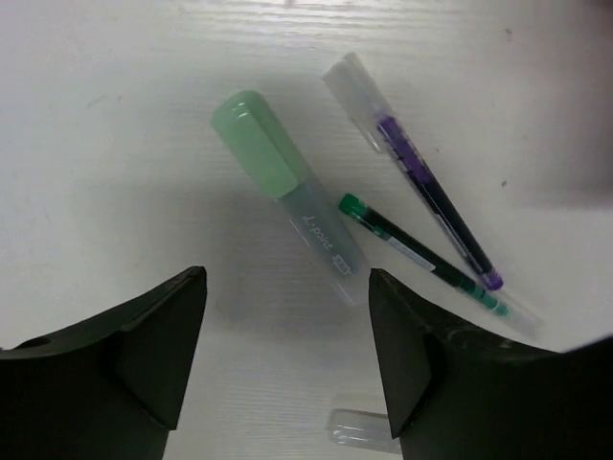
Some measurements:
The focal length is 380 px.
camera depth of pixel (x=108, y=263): 20.1 cm.
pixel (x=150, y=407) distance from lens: 9.5 cm.
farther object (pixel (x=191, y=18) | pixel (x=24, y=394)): Pixel (x=191, y=18).
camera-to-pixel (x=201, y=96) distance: 16.4 cm.
